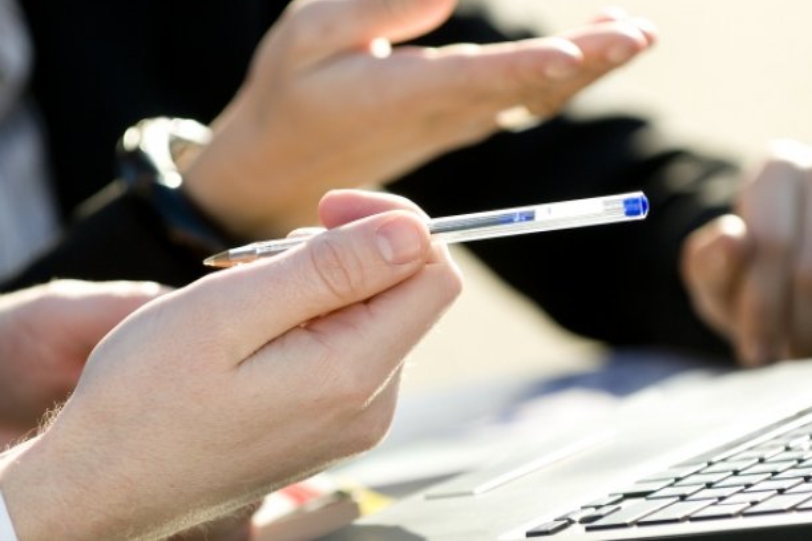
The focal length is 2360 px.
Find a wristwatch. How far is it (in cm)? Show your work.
Pixel: (165, 178)
Opposite edges: (142, 120), (205, 254)
Apparent size = sqrt((205 - 142)^2 + (254 - 120)^2) = 148 px
Actual size ≈ 6.0 cm
Distance = focal length * actual size / apparent size = 2360 * 6.0 / 148 = 95.7 cm
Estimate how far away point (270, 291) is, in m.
0.61
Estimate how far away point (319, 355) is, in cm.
61.8
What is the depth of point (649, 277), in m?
1.15
